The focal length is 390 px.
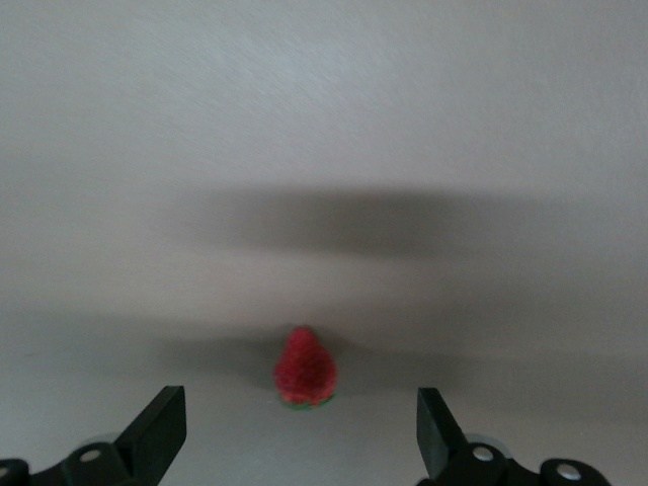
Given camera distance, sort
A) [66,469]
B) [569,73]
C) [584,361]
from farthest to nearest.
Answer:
[584,361] > [569,73] > [66,469]

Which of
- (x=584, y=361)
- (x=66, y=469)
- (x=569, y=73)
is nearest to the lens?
(x=66, y=469)

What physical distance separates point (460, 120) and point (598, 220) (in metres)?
0.08

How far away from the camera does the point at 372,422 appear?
218mm

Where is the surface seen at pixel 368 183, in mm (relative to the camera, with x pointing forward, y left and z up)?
(185, -19, 30)

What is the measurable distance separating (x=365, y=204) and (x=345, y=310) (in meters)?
0.06

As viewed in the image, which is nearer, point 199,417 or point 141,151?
point 141,151

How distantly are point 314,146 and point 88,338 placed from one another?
15.7 cm

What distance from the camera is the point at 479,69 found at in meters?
0.17

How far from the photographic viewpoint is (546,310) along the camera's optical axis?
20.0cm

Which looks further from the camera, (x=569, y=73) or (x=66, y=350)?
(x=66, y=350)

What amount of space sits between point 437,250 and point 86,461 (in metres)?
0.16

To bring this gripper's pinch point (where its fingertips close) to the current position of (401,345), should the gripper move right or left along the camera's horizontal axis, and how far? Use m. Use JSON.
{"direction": "right", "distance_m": 0.049}

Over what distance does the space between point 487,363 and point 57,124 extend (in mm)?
244

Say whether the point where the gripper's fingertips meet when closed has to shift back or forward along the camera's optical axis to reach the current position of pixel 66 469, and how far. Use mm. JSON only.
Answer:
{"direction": "back", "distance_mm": 66}

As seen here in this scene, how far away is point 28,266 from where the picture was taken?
0.20m

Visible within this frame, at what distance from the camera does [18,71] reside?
176 mm

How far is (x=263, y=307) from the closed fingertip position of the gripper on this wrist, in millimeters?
54

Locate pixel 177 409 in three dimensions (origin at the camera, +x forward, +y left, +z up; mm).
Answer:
(144, 55, -60)

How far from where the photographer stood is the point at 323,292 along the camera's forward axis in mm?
199

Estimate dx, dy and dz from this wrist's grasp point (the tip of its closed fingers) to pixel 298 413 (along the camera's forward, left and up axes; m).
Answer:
(0.053, 0.006, -0.030)

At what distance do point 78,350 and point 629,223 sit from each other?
0.29m

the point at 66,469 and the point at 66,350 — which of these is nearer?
the point at 66,469

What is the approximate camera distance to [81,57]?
17.4cm

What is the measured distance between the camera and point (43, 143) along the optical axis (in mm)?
183

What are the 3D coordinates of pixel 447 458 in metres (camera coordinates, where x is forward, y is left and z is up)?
(0.113, -0.035, -0.061)

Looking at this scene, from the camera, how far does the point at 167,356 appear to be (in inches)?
8.29
